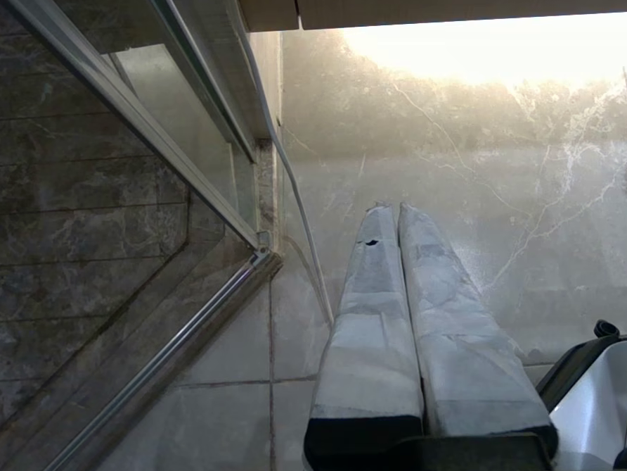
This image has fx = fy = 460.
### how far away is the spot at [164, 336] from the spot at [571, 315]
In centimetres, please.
42.0 cm.

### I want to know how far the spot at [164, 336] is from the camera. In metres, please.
0.461 m.

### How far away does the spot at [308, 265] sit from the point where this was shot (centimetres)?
50.0 cm.

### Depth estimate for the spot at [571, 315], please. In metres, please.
0.457 m.

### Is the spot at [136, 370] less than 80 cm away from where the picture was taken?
Yes.

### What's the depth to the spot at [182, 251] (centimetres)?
49.4 cm.

